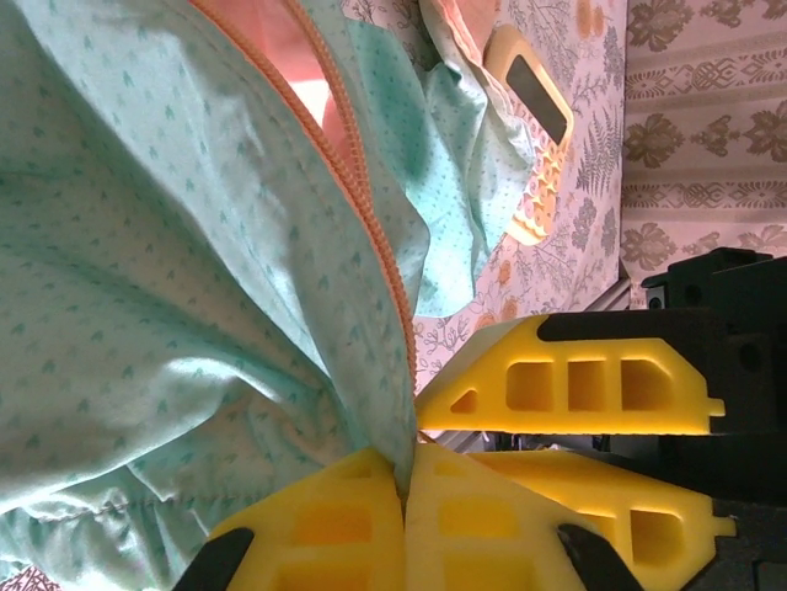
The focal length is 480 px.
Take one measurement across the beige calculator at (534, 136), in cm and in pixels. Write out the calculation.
Actual size ≈ 14.9 cm
Edges: (522, 36), (547, 235)
Size in the image = √((547 - 522)² + (235 - 36)²) = 201 px
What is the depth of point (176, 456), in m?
0.125
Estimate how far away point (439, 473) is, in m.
0.079
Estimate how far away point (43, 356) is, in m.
0.116
